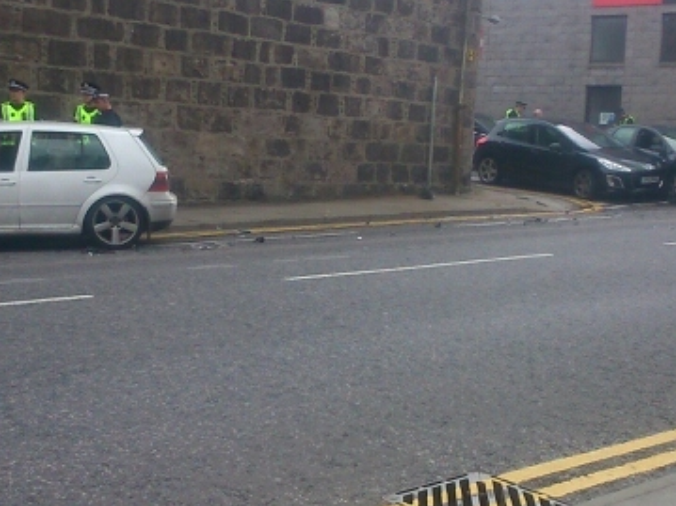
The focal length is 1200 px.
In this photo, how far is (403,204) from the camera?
20.6 m

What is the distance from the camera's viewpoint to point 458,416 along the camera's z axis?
6871mm

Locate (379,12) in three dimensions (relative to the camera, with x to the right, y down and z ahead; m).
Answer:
(0.73, -4.25, 21.18)

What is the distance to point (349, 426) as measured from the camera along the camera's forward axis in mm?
6568

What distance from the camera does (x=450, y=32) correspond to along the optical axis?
2255 cm

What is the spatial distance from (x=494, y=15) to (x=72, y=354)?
28064 mm

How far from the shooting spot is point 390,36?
70.3ft

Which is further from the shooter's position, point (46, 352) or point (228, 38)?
point (228, 38)

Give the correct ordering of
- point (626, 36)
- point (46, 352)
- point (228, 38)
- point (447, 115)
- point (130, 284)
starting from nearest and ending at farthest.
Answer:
1. point (46, 352)
2. point (130, 284)
3. point (228, 38)
4. point (447, 115)
5. point (626, 36)

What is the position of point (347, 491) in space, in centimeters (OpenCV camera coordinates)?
(4, 110, 555)

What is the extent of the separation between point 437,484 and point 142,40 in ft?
43.1

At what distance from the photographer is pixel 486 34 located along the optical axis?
34356 mm

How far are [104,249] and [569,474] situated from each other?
914 cm

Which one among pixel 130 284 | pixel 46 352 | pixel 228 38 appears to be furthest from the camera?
pixel 228 38

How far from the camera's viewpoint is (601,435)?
21.7ft

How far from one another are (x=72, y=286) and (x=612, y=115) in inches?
941

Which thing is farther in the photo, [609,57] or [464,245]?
[609,57]

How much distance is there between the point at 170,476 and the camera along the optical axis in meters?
5.62

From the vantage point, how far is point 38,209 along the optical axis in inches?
542

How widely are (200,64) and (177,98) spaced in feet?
2.20

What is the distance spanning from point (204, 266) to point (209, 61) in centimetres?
700

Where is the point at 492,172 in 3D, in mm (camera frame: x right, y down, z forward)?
(3251, -1706, 25326)

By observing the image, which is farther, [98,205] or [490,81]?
[490,81]
